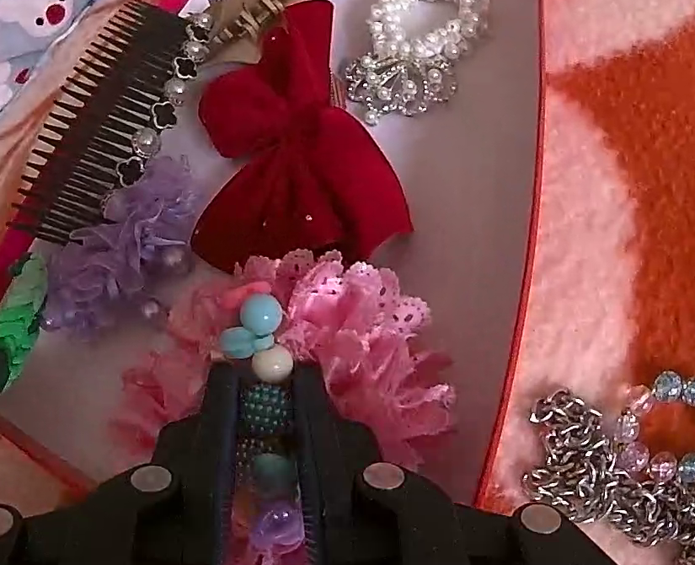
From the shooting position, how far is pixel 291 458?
0.346 feet

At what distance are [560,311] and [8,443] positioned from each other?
0.674 feet

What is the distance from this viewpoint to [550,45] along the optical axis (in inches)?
7.14

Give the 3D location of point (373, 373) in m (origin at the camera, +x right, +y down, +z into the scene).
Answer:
(0.006, 0.020, 0.111)

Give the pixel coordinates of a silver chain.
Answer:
[612, 475]

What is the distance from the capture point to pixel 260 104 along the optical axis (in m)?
0.194

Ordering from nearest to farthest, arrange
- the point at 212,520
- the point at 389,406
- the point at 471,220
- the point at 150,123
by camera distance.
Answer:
the point at 212,520 < the point at 389,406 < the point at 471,220 < the point at 150,123

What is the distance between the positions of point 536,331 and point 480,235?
0.034 metres

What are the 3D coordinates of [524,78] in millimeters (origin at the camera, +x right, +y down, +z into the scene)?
(64, -69, 166)

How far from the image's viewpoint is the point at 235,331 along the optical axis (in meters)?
0.117

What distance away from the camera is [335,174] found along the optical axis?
0.155m

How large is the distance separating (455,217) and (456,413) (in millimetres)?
60

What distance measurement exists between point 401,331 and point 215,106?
0.469 feet

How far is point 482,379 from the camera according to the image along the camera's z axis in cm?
13.6

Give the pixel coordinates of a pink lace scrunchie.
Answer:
(367, 330)

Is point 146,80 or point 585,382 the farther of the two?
point 146,80

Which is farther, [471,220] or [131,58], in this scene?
[131,58]

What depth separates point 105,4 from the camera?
1.203ft

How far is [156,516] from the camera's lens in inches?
2.81
